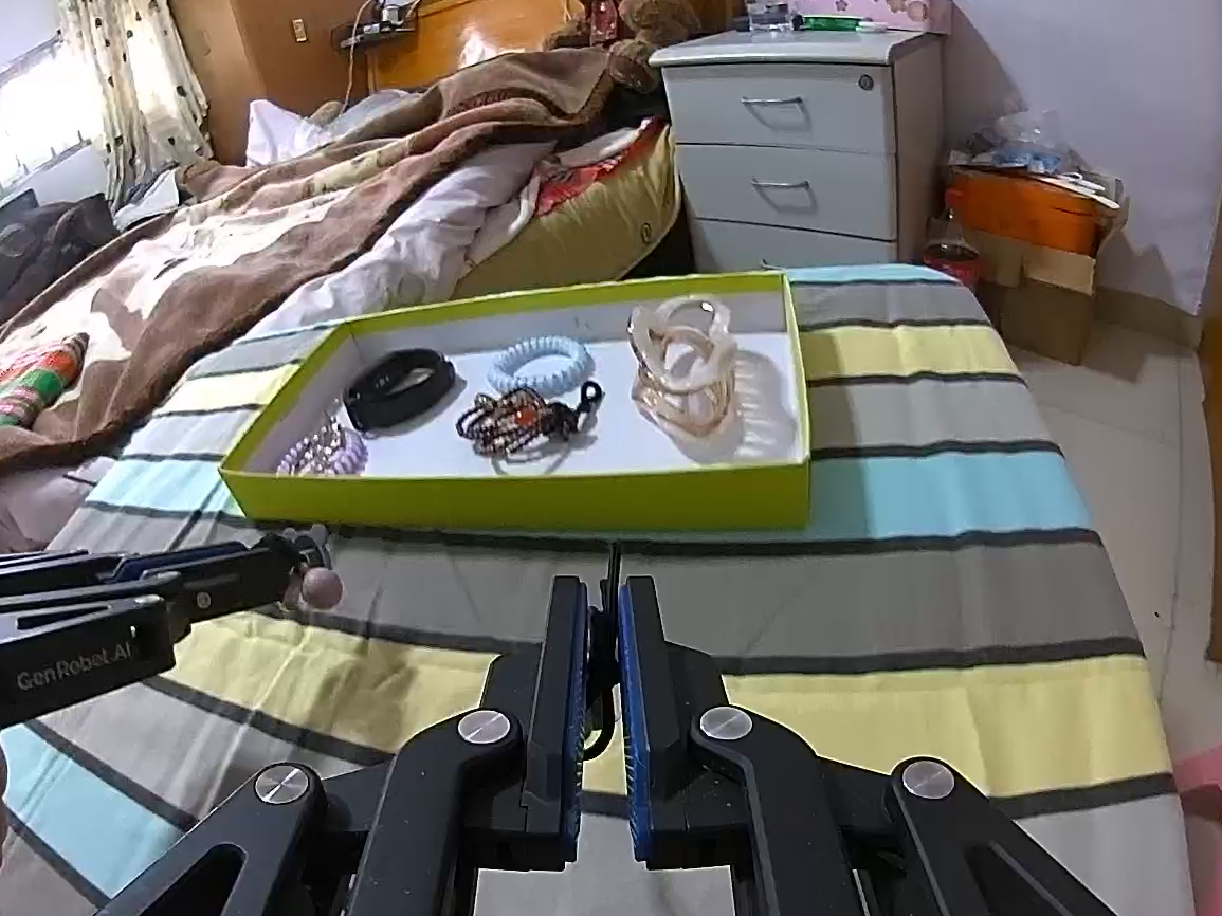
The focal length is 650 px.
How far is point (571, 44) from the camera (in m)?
1.170
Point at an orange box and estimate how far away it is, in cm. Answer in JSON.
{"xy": [1002, 203], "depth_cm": 93.2}
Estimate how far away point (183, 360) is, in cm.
63.3
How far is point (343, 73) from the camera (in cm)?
195.7
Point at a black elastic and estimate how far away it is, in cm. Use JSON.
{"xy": [367, 399], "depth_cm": 36.2}
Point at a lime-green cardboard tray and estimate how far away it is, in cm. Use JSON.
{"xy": [737, 494], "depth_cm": 23.1}
